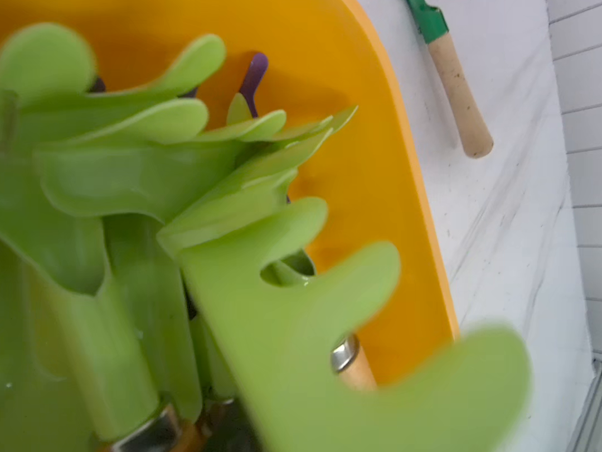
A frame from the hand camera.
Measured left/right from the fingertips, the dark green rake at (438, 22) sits 3.2 inches to the right.
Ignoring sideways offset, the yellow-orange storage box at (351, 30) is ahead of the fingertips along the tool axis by 2.6 inches.
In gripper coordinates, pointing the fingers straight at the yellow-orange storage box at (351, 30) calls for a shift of 0.4 inches to the right and 3.0 inches up.
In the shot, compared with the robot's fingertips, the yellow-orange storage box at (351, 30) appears higher.
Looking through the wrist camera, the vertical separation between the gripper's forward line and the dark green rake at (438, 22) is 2.6 inches up.
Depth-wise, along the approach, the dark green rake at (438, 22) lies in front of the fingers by 8.8 inches.
